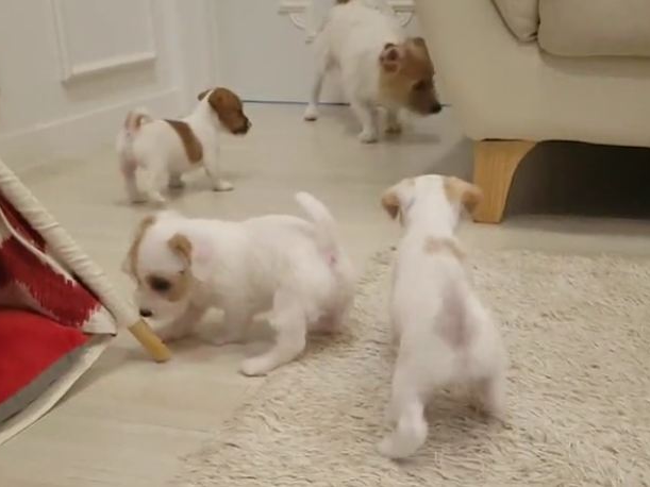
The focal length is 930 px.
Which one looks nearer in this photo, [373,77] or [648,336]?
[648,336]

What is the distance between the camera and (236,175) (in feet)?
7.68

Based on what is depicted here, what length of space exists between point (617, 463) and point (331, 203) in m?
1.14

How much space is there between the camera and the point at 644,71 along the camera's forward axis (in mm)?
1664

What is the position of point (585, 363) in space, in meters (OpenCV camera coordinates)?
(0.34, 0.16, 1.20)

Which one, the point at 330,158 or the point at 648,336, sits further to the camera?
the point at 330,158

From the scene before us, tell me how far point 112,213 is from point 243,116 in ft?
1.30

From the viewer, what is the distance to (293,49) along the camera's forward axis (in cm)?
329

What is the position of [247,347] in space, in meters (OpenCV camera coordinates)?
(-0.11, 0.15, 1.33)

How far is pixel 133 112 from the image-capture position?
2.02 metres

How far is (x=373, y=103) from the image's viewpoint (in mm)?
2737

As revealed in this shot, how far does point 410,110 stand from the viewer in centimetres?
271

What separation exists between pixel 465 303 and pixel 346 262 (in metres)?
0.33

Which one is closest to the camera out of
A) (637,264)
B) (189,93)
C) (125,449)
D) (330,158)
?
(125,449)

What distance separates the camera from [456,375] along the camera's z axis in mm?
974

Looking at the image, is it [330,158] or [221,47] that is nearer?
[330,158]

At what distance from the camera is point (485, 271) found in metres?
1.54

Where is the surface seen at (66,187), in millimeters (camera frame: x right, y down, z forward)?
(-625, -135, 2280)

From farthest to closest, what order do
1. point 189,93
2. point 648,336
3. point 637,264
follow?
point 189,93 > point 637,264 > point 648,336

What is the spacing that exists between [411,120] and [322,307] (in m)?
1.83

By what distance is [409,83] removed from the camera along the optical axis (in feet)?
8.63

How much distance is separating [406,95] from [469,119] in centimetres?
88

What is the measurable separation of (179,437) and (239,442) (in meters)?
0.08
